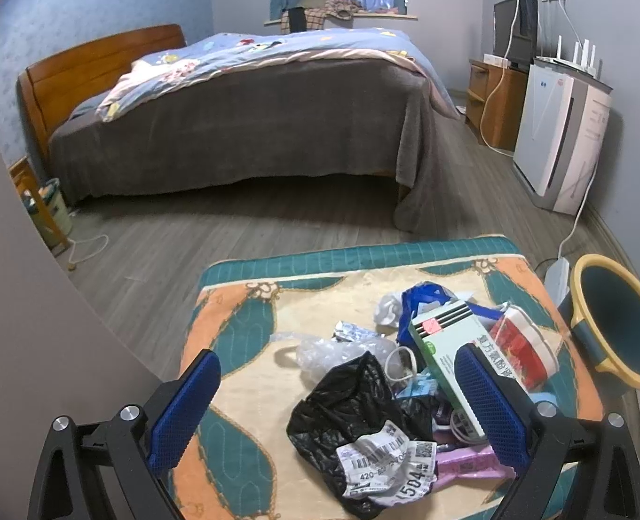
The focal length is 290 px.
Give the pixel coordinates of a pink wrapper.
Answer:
(464, 464)

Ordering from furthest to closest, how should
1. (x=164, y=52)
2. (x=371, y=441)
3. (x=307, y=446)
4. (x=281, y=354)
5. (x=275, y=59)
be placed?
(x=164, y=52), (x=275, y=59), (x=281, y=354), (x=307, y=446), (x=371, y=441)

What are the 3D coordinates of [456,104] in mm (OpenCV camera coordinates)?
(1212, -1436, 2150)

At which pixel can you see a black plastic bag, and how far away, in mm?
(351, 411), 226 mm

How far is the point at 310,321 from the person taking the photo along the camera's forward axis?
1.171ft

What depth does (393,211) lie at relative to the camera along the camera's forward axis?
845mm

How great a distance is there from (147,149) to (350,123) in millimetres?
789

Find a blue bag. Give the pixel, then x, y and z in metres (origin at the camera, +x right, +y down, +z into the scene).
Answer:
(425, 296), at (0.114, 0.039, 0.297)

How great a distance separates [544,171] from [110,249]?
1704 mm

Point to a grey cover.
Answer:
(243,114)

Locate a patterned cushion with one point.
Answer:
(243, 335)

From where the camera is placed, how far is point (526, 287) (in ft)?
1.144

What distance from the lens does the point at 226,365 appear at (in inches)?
12.40

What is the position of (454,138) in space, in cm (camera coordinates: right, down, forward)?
(77.2, -71.4, 145.1)

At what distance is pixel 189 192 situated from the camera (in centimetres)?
113.8

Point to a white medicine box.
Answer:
(450, 358)

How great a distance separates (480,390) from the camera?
80 millimetres

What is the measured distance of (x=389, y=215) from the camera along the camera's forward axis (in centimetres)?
90.2

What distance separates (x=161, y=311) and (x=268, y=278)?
1.521 feet

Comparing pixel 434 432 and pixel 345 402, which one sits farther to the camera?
pixel 345 402

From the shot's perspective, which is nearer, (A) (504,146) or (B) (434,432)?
(B) (434,432)

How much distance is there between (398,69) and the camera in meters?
0.621

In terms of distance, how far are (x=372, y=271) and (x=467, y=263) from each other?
146 mm
